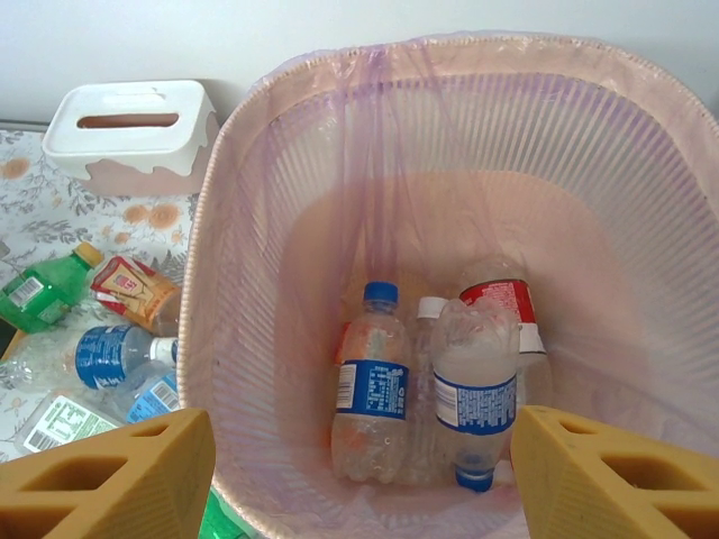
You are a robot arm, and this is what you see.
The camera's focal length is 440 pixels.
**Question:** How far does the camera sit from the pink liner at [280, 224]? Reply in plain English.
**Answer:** From where the picture was taken, the pink liner at [280, 224] is about 27.9 cm away.

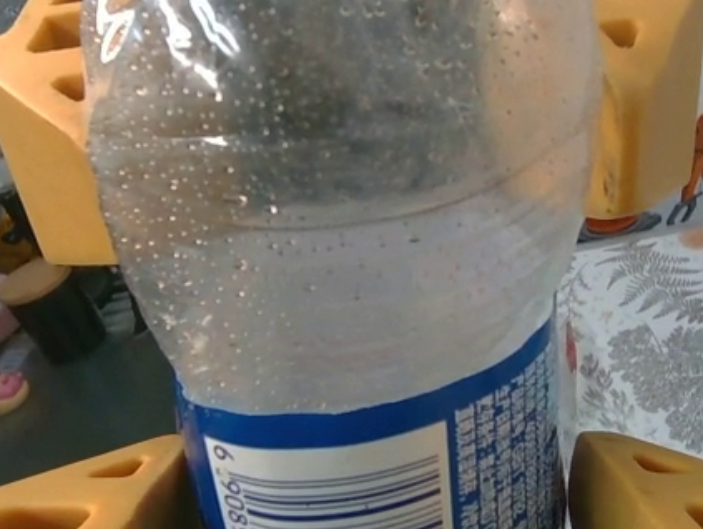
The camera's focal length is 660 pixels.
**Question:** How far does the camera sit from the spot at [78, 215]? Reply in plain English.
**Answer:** From where the picture was taken, the spot at [78, 215] is about 8.5 cm away.

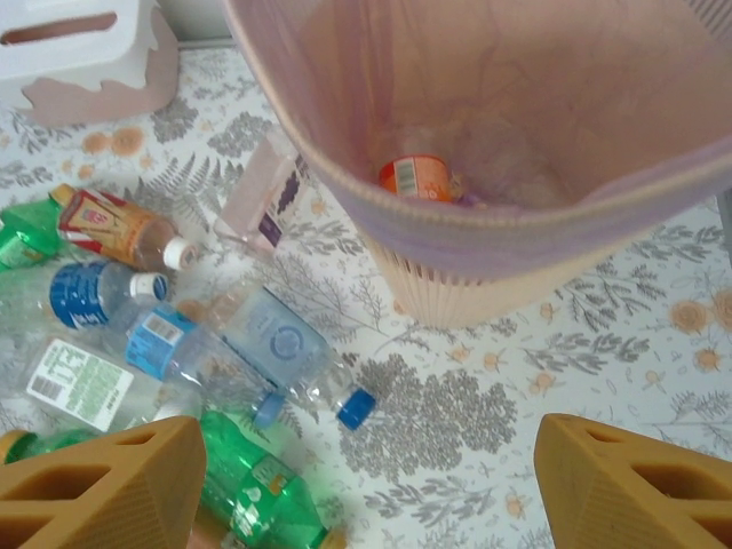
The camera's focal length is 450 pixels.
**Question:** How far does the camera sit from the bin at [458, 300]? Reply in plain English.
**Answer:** From where the picture was taken, the bin at [458, 300] is about 26.2 cm away.

